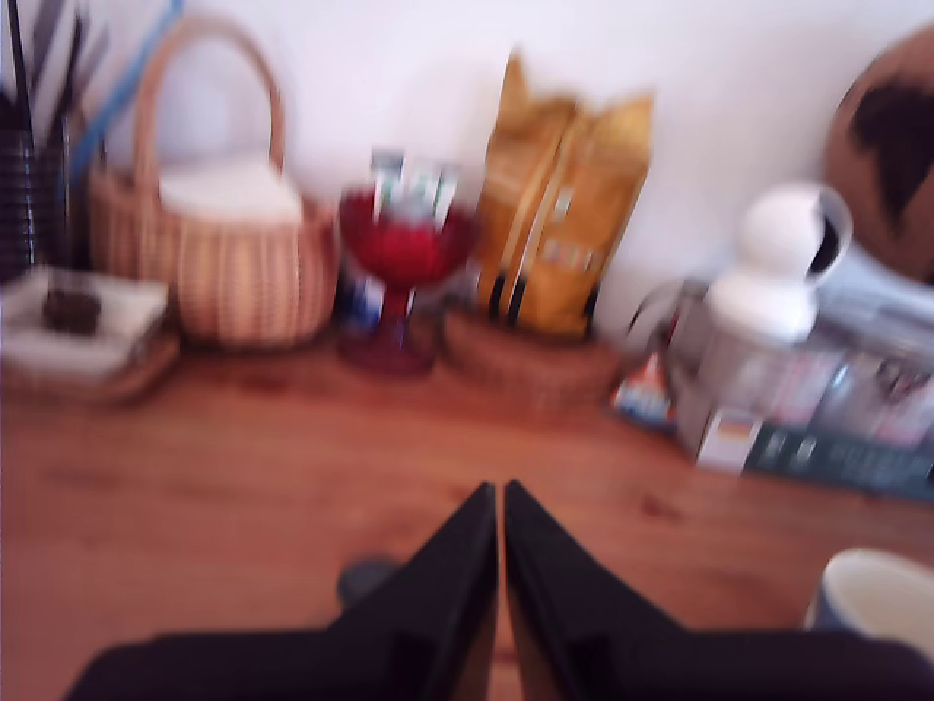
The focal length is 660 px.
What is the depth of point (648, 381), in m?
0.614
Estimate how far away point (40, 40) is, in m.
0.550
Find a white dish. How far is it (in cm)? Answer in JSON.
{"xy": [132, 305], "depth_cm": 48.9}
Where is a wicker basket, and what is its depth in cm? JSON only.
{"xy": [251, 285], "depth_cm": 52.8}
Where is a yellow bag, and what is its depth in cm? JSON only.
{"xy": [565, 167], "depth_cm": 59.1}
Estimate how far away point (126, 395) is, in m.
0.452
